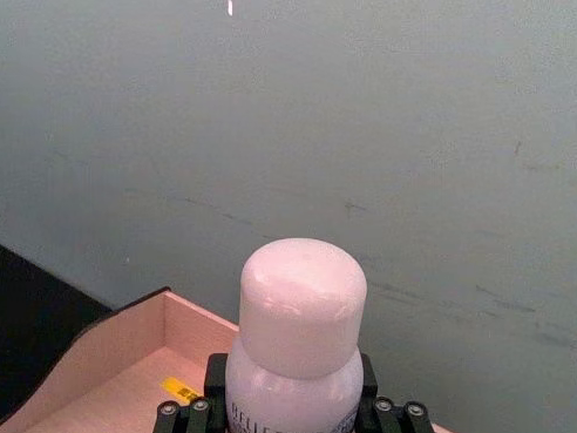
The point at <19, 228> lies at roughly 0.676 metres from the camera.
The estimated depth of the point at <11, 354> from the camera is 0.489 metres.
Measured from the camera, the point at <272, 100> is 0.385 metres away.
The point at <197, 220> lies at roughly 0.468 metres from the camera.
